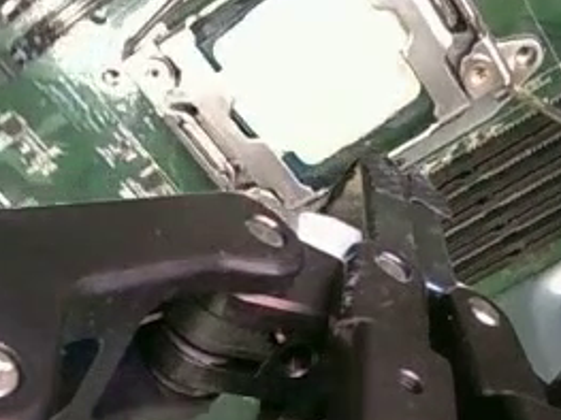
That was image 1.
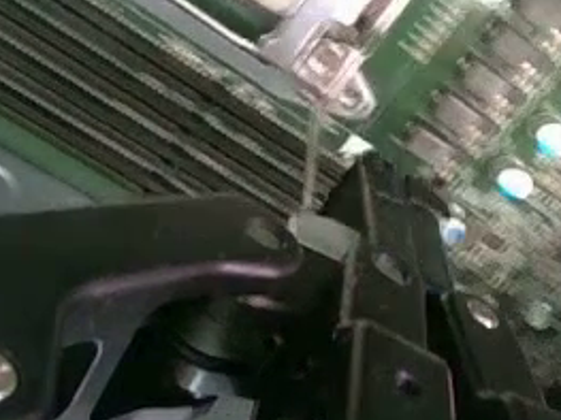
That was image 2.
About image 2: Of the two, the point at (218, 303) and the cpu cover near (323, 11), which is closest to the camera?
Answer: the point at (218, 303)
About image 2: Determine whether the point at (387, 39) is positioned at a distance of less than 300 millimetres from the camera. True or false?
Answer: true
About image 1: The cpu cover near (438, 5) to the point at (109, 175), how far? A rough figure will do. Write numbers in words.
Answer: one hundred two millimetres
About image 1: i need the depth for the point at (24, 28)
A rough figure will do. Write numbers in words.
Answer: two hundred twenty millimetres
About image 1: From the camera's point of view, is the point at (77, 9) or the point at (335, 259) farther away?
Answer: the point at (77, 9)
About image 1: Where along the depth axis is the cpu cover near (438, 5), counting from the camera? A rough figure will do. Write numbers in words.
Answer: two hundred eleven millimetres
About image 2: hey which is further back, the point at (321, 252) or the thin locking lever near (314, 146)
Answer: the thin locking lever near (314, 146)
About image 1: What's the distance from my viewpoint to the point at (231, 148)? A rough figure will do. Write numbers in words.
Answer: two hundred thirty-two millimetres
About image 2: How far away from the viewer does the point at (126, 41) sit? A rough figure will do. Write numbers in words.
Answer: two hundred seven millimetres
